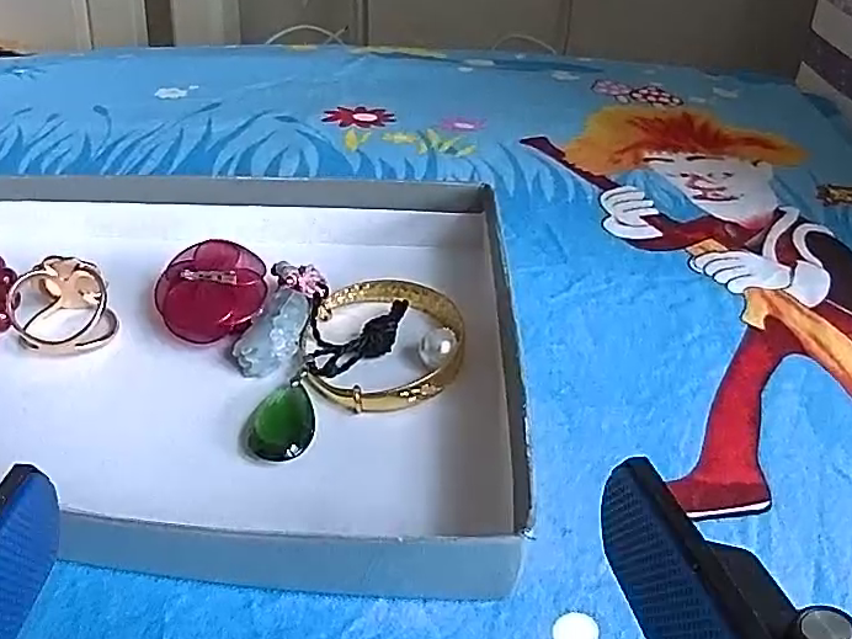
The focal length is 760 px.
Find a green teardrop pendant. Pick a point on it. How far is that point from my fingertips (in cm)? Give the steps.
Where the fingertips would meet: at (339, 484), depth ≈ 12.9 cm
Green teardrop pendant: at (282, 419), depth ≈ 23.5 cm
Forward = object depth - fingertip depth = 23.5 - 12.9 = 10.6 cm
Right of the fingertips ≈ -1.7 cm
Down from the fingertips ≈ 0.9 cm
Total distance = sqrt(forward^2 + right^2 + down^2) = sqrt(10.6^2 + (-1.7)^2 + 0.9^2) = 10.8 cm
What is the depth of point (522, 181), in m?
0.375
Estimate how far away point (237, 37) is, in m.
0.892
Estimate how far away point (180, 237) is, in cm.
32.1
